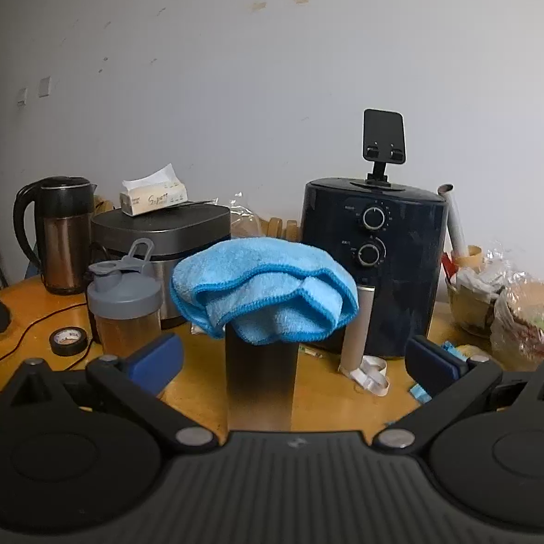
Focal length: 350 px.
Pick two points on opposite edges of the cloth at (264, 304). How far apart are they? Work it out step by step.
Real span ≈ 8.8 cm
Opposite edges: (260, 237), (267, 343)
Apparent span = √((267 − 260)² + (343 − 237)²) = 106 px
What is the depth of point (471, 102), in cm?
79.1
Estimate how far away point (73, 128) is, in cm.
114.0
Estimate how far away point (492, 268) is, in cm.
62.8
